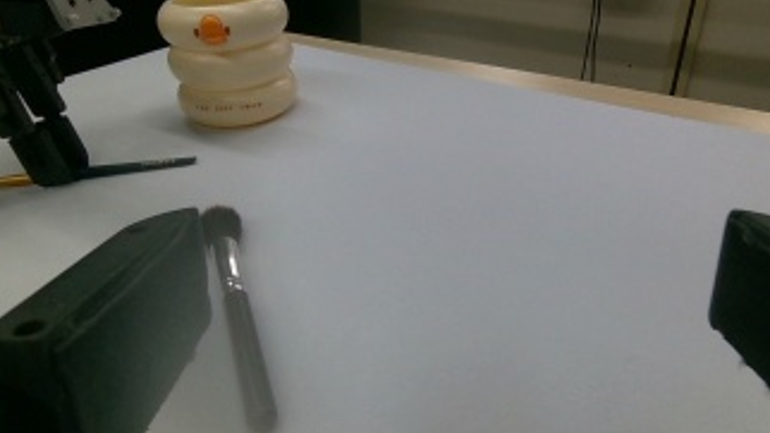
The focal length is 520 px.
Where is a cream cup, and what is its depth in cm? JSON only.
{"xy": [228, 61], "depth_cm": 39.9}
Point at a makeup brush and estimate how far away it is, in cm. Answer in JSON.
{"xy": [235, 316], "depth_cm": 23.4}
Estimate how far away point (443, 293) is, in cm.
25.4
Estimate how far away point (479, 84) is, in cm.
49.9
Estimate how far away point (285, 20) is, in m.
0.422
